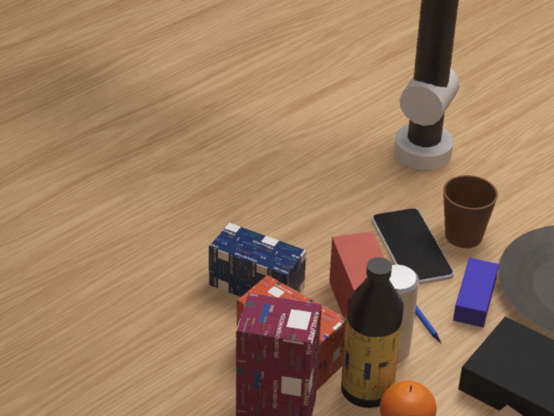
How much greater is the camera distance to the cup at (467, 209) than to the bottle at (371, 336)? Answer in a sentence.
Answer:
Relative to the camera, the cup at (467, 209) is deeper than the bottle at (371, 336) by 26 cm.
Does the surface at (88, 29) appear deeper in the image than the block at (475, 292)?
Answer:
yes
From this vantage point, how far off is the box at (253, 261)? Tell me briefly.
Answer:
The box at (253, 261) is at a depth of 171 cm.
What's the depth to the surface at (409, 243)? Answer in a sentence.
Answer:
Seen from the camera, the surface at (409, 243) lies at a depth of 184 cm.
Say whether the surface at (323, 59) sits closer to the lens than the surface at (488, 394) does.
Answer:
no
